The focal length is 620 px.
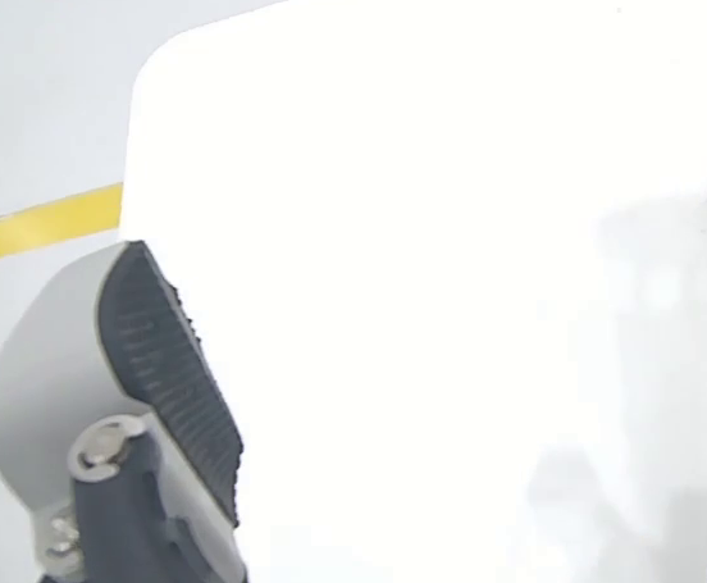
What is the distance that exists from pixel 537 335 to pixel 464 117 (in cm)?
15.8

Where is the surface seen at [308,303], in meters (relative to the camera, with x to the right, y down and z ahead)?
(-0.028, 0.007, 0.401)

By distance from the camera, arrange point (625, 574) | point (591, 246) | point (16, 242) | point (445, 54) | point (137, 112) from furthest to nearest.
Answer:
1. point (16, 242)
2. point (137, 112)
3. point (445, 54)
4. point (591, 246)
5. point (625, 574)

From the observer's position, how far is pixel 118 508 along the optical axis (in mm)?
86

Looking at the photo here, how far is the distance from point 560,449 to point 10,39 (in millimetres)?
1872

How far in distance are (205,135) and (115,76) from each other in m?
1.195

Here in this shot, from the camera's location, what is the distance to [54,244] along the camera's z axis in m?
1.414

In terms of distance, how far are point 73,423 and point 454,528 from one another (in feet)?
0.867

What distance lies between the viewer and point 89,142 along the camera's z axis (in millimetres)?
1479

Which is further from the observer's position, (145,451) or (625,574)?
(625,574)

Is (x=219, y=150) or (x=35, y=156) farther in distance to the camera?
(x=35, y=156)

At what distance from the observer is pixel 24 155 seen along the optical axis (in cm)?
154.2

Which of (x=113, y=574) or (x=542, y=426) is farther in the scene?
(x=542, y=426)

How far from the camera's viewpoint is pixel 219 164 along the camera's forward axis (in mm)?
464

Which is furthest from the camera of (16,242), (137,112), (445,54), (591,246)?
(16,242)

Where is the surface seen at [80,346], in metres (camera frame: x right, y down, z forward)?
(-0.040, 0.008, 0.099)

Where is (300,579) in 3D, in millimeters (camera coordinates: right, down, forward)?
(-28, 156, 347)

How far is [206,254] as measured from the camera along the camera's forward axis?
0.442 m

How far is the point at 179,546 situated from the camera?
3.33 inches

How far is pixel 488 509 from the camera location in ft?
1.045

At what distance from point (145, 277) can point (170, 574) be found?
0.053 meters

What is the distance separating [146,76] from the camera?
0.522 metres

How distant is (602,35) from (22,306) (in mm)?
1329
